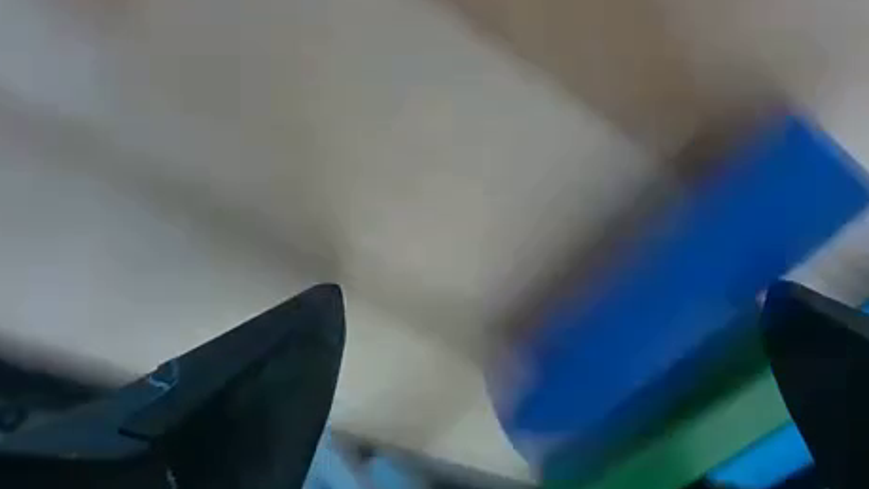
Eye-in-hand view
### Right or left: which way to slide the gripper toward the blue block seen at 684,300?
[1] left
[2] right
[2] right

### What is the depth value of the blue block seen at 684,300?
[1] 0.204 metres
[2] 0.621 metres
[3] 0.356 metres
[4] 0.117 metres
[4] 0.117 metres

